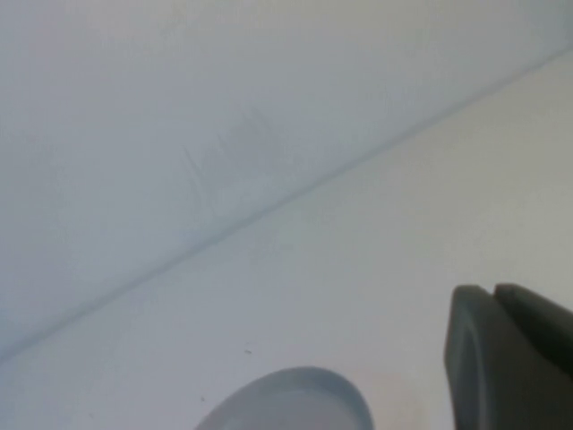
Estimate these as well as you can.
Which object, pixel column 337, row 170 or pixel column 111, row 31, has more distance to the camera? Pixel column 337, row 170.
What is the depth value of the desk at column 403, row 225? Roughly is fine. 544mm.
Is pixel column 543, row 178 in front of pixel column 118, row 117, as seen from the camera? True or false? True.
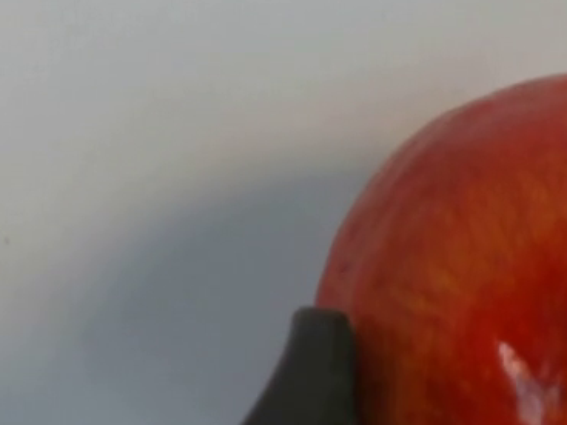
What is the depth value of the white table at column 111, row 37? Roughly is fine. 183mm.
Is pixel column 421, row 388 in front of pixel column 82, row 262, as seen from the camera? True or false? True.
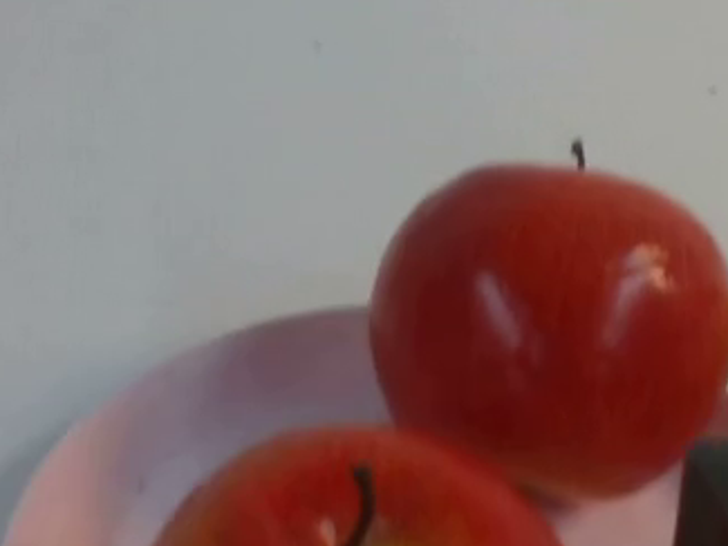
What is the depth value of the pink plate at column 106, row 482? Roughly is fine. 310mm.
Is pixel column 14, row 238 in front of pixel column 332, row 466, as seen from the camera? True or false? False.
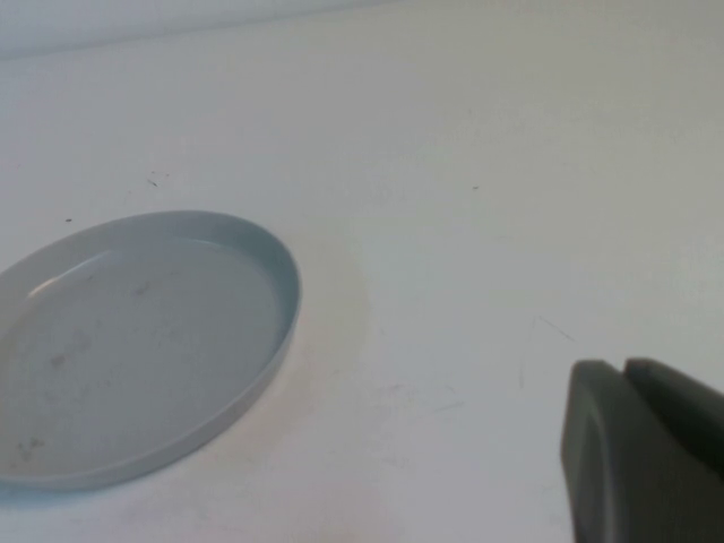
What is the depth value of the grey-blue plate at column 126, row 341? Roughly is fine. 361mm.
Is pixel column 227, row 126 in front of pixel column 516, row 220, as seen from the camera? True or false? False.
